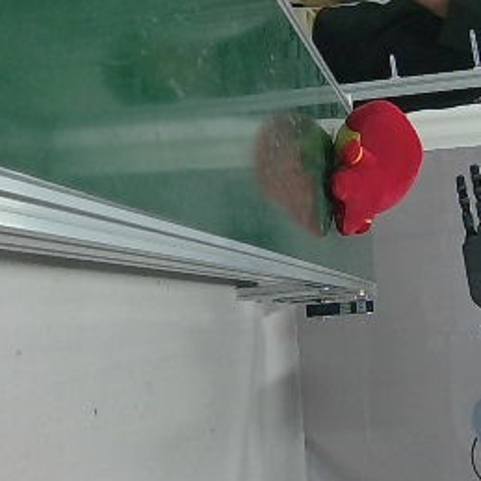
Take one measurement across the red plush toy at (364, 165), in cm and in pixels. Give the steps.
True size: about 11.5 cm
Opposite edges: (336, 137), (398, 199)
Size in pixels = sqrt((398 - 336)^2 + (199 - 137)^2) = 88 px
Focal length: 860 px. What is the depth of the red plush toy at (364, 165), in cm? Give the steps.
Depth = focal length * true size / size in pixels = 860 * 11.5 / 88 = 112.4 cm
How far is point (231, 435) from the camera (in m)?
1.248
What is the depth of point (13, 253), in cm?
69.9
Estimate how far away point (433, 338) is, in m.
1.699
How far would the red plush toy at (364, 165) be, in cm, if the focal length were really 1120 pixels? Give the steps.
Depth = focal length * true size / size in pixels = 1120 * 11.5 / 88 = 146.4 cm
